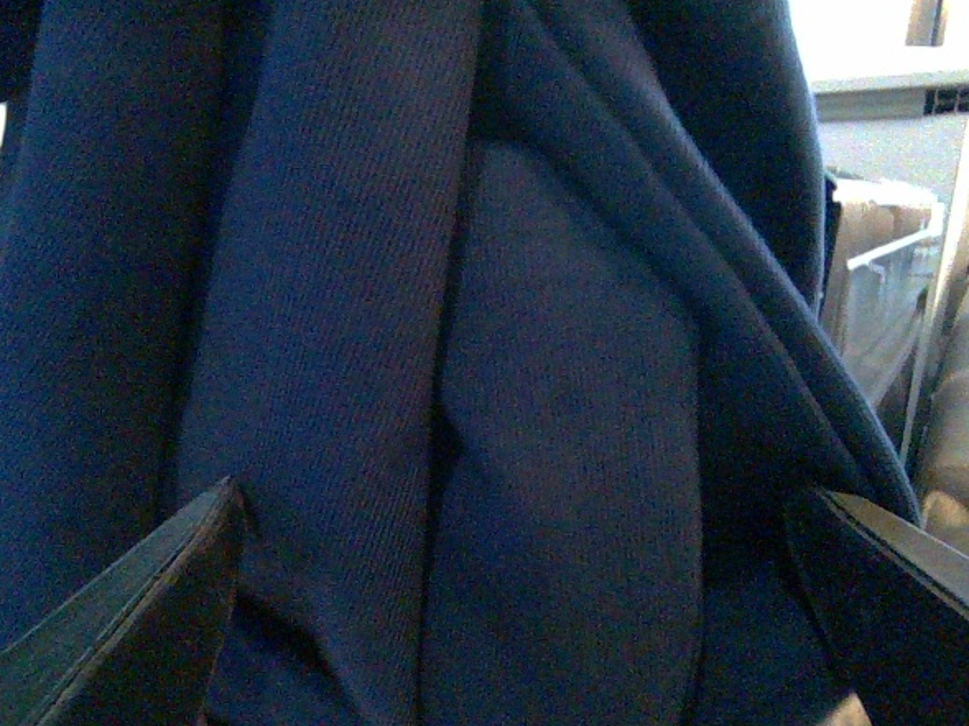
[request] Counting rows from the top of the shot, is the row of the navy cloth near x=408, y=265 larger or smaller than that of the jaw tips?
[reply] smaller
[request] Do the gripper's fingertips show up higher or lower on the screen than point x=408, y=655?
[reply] higher
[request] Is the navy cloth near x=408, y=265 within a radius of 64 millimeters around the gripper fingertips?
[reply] yes
